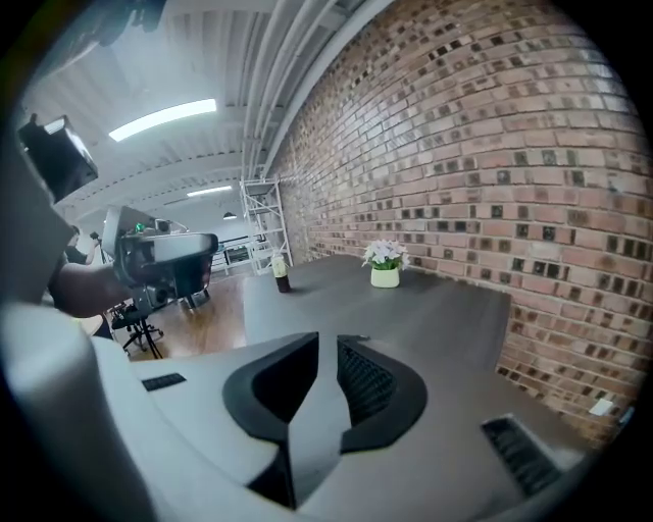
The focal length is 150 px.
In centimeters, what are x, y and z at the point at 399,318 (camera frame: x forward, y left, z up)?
(43.2, -22.7, -19.3)

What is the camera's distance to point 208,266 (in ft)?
0.61

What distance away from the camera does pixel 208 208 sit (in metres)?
3.68

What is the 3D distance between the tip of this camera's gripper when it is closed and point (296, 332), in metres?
0.39

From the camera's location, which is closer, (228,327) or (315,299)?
(315,299)

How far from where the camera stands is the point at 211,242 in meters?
0.15

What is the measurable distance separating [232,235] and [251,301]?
426.8 centimetres

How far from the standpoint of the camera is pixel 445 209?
53.6 cm

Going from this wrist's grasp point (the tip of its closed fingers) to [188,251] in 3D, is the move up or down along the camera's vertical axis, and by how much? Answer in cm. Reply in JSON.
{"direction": "up", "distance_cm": 5.9}

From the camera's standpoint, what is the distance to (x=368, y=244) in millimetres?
1008

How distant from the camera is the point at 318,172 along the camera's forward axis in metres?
1.32

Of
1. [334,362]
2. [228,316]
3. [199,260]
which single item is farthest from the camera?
[228,316]

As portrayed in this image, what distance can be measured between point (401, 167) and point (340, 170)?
52.3 centimetres

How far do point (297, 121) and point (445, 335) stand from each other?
7.109 feet

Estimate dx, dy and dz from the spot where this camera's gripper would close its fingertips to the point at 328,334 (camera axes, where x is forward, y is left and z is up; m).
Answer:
(0.311, -0.012, -0.175)

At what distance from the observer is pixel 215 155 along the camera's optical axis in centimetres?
264.9

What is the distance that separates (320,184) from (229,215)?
3.71 meters

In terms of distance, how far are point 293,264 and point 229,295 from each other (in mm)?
1366

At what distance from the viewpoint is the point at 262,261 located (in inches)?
116.09

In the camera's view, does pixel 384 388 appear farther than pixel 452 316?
No

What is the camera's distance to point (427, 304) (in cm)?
46.5

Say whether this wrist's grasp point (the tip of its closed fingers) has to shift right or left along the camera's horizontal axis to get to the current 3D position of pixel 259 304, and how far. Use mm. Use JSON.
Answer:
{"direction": "left", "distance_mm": 293}

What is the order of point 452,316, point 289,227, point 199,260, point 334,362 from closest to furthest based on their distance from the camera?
1. point 199,260
2. point 334,362
3. point 452,316
4. point 289,227

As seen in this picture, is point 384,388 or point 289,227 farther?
point 289,227

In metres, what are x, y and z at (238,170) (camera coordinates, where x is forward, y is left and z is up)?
(3.531, 2.387, 2.334)

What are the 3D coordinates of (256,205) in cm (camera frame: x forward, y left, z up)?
(257.2, 125.8, 92.7)

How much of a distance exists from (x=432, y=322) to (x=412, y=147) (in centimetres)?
72.9
